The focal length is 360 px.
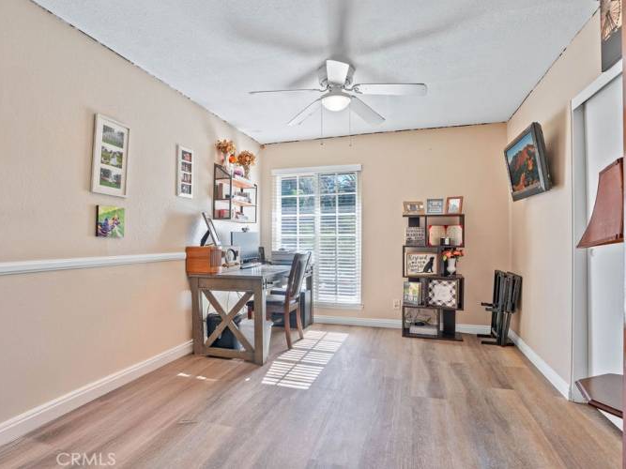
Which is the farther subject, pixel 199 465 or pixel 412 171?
pixel 412 171

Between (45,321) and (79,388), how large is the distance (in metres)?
0.56

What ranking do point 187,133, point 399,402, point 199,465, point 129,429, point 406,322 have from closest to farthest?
1. point 199,465
2. point 129,429
3. point 399,402
4. point 187,133
5. point 406,322

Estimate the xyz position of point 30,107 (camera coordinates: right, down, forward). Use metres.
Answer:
(-1.71, -0.77, 2.08)

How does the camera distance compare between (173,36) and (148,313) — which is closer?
(173,36)

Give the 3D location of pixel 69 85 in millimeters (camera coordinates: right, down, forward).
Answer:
(-1634, -999, 2326)

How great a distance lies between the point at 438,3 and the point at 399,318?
3586 mm

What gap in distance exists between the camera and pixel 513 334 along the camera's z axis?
4.09 metres

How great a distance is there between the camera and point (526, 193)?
3478mm

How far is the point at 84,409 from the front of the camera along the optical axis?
2.32m

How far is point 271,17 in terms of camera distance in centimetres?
228

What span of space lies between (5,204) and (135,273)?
1078 mm

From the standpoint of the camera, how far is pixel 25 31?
2.06 m

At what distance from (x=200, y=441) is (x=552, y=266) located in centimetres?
297

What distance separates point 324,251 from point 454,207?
5.82 feet

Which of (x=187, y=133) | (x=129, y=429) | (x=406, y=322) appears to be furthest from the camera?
(x=406, y=322)

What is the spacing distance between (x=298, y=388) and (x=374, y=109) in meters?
2.93

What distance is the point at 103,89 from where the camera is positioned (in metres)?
2.59

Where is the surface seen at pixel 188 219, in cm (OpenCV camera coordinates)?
(-127, -15, 357)

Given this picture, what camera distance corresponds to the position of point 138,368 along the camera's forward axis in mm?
2865

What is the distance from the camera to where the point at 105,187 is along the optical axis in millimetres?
2580

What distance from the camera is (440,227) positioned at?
4.41 meters

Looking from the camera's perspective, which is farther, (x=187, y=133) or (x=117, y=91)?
(x=187, y=133)
